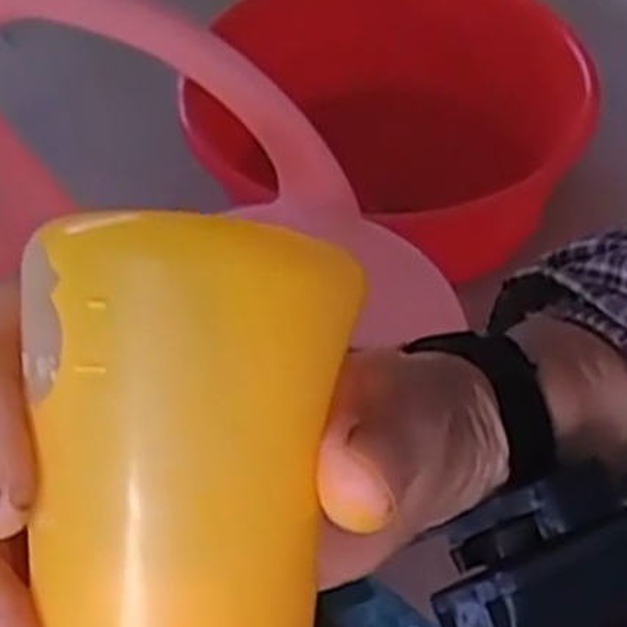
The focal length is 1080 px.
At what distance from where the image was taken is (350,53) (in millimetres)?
1540

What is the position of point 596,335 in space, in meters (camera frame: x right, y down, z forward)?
(0.085, 0.007, 0.319)

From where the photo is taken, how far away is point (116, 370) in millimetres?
158

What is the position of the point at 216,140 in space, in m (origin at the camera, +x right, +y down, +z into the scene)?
(-0.112, -0.201, 1.312)

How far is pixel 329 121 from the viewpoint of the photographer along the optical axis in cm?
154.9

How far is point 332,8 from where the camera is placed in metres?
1.52

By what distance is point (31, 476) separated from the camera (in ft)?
0.54

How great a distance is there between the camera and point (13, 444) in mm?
166

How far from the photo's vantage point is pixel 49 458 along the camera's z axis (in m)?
0.17

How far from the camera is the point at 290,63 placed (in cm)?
151.0

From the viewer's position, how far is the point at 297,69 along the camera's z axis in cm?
151.5

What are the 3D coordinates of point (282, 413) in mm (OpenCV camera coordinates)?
(-5, 15, 163)
